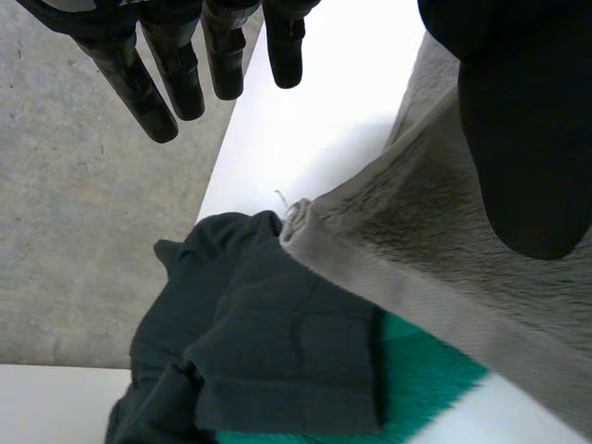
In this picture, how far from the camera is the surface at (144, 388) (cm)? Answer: 34.2
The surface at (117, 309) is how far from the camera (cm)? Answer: 54.6
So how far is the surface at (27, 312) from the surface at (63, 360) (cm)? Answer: 9.1
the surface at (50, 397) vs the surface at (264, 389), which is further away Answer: surface at (50, 397)
